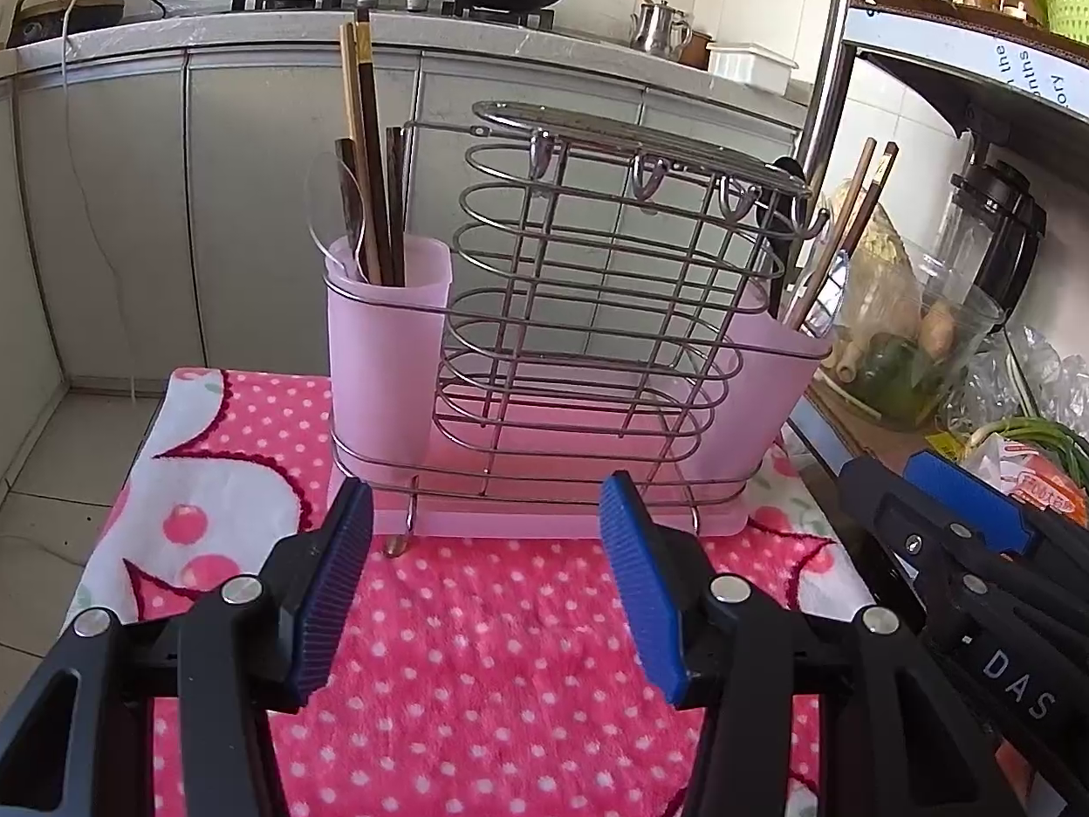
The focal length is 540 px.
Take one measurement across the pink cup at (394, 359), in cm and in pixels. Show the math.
Actual size ≈ 5.3 cm
Opposite edges: (330, 361), (439, 358)
Size in the image = √((439 - 330)² + (361 - 358)²) = 109 px
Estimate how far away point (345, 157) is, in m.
0.234
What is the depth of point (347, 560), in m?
0.097
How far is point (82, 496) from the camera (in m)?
0.753
